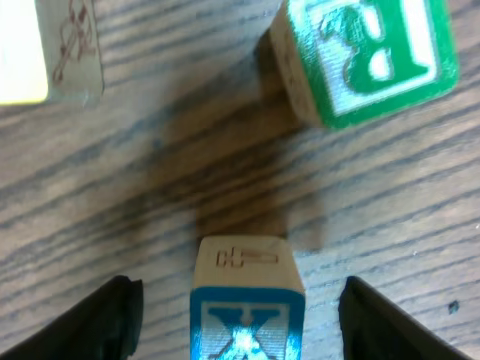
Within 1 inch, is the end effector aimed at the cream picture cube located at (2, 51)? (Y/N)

N

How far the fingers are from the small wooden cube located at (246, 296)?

1.6 centimetres

